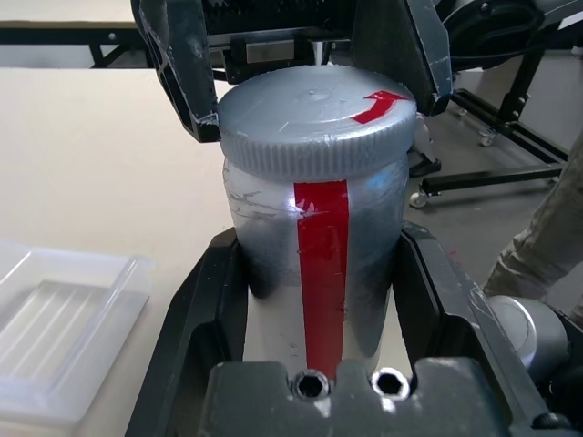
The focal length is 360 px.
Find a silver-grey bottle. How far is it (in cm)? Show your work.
Pixel: (314, 264)
Edges: (231, 211), (400, 228)
Size in the image = √((400 − 231)² + (228 − 211)²) = 170 px
Actual size ≈ 4.5 cm
Depth = focal length × actual size ÷ size in the image = 360 × 4.5 ÷ 170 = 9.5 cm
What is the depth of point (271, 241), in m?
0.09
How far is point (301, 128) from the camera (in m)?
0.08
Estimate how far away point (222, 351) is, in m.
0.08
